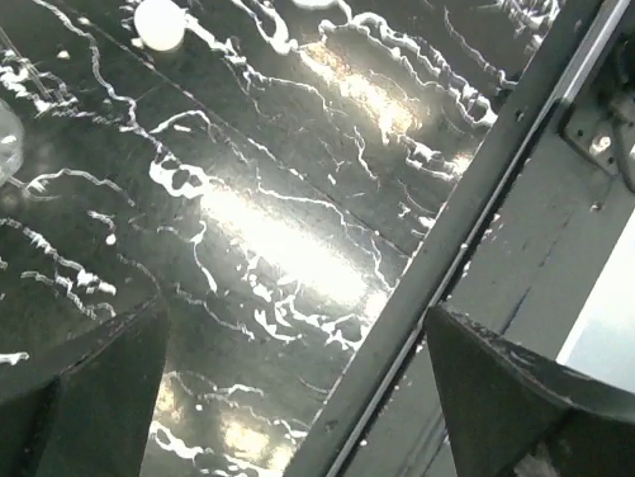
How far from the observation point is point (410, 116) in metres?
0.40

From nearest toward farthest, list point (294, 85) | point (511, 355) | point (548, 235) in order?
point (511, 355)
point (294, 85)
point (548, 235)

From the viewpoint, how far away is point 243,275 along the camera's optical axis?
359 mm

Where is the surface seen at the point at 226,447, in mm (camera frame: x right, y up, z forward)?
(-67, -152, 355)

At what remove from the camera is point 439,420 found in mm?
401

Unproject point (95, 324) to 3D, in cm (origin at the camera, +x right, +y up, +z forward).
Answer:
(-15.1, -5.8, 33.0)

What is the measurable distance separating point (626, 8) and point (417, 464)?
1.451ft

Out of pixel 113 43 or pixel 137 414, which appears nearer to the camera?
pixel 137 414

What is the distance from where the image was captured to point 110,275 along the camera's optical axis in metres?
0.33

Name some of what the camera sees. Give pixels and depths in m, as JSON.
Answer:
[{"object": "cap", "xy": [160, 22], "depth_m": 0.330}]

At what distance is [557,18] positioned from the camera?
0.44m

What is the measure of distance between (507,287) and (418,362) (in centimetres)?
10.1

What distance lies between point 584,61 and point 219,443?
1.457 feet

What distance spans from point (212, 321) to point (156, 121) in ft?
0.48

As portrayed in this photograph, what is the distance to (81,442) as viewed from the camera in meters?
0.10

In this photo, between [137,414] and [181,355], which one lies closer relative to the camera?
[137,414]

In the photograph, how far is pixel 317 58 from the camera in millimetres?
374

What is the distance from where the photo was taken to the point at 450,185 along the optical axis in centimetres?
40.7
